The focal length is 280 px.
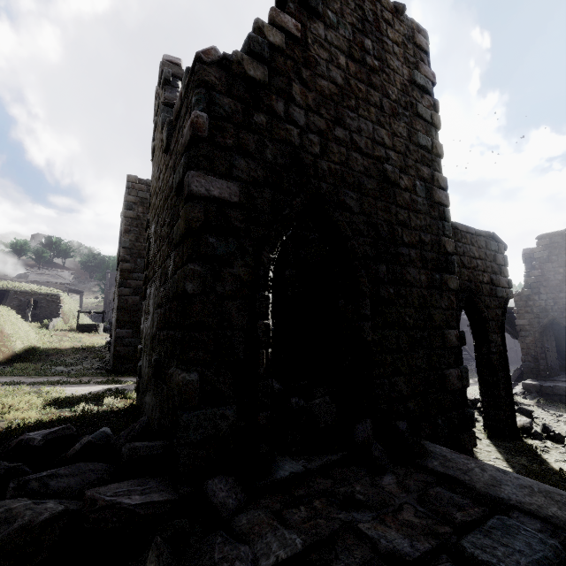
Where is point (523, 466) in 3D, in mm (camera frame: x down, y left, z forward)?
(4417, -5801, 6812)

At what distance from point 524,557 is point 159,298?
5652mm

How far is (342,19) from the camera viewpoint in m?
5.78

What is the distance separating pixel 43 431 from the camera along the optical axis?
14.6 ft

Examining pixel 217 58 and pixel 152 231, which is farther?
pixel 152 231

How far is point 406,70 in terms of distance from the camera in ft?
22.2

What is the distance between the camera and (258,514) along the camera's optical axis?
9.71ft

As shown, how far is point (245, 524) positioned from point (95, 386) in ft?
30.3

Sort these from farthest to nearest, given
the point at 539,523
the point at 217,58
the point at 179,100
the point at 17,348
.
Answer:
the point at 17,348
the point at 179,100
the point at 217,58
the point at 539,523

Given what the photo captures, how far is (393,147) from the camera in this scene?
238 inches

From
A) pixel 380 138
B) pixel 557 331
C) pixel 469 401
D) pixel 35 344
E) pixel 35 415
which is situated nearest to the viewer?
pixel 380 138

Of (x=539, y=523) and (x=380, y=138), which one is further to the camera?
(x=380, y=138)

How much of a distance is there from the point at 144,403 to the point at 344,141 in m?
6.83

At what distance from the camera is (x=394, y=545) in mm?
2523

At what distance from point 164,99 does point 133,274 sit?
956cm

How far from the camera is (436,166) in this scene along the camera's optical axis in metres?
6.85

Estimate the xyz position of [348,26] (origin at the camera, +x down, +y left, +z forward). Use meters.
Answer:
(-5.28, -1.34, 5.83)

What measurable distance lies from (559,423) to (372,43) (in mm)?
15202

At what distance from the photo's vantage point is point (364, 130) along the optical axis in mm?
5617

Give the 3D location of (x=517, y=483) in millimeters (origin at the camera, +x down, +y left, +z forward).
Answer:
(2425, -2842, 3426)

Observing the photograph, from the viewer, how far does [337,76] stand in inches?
214

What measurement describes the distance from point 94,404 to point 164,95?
344 inches
